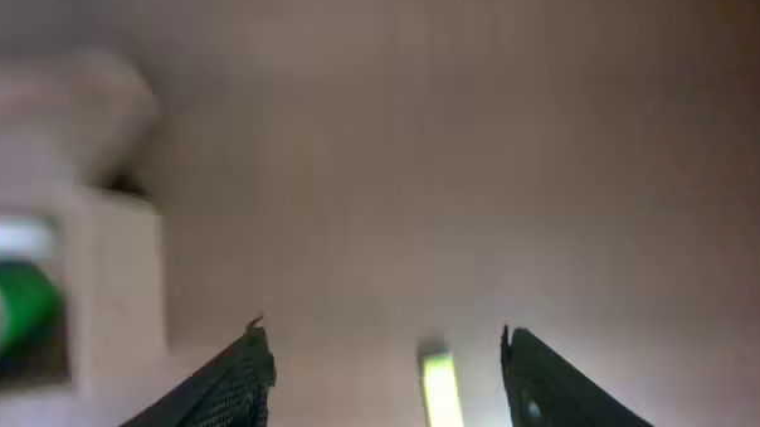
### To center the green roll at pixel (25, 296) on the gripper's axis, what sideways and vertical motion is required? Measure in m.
The gripper should go 0.292 m left and 0.134 m down.

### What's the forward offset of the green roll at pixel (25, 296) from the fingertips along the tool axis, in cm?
The green roll at pixel (25, 296): 18.7 cm.

